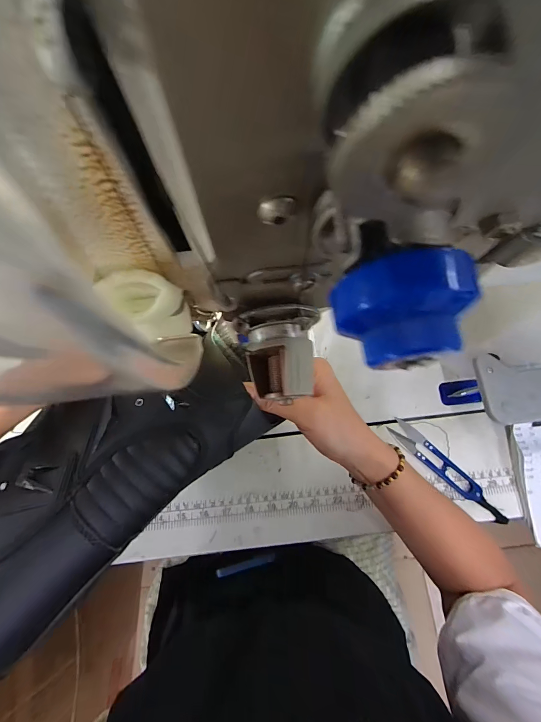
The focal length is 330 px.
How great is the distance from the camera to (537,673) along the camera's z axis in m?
0.22

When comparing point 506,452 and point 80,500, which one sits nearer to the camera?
point 80,500

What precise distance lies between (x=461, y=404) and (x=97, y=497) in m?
0.40

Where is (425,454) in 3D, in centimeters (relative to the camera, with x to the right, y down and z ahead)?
(18.6, 11.2, 40.1)

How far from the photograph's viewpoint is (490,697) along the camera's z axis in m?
0.21

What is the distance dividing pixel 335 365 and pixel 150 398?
265mm

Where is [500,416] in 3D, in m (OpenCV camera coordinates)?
(0.218, 0.052, 0.316)

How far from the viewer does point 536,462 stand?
38.1cm

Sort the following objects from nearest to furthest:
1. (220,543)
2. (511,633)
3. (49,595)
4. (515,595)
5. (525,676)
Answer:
(49,595) → (525,676) → (511,633) → (515,595) → (220,543)

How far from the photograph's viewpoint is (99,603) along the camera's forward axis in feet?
2.44

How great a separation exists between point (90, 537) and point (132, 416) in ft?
0.23

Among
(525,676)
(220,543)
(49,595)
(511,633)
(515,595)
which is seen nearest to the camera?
(49,595)

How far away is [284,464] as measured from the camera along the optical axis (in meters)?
0.40

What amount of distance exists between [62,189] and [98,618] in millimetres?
960

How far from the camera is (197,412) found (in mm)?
218

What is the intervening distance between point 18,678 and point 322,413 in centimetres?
70.6

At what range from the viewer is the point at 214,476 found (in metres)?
0.39

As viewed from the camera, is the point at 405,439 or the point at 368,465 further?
the point at 405,439

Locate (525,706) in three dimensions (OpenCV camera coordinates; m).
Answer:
(0.148, 0.200, 0.194)

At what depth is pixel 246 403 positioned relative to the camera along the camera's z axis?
0.23 metres

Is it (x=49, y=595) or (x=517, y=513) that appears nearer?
(x=49, y=595)

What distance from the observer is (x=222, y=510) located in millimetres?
385

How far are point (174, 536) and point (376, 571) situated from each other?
1.127ft
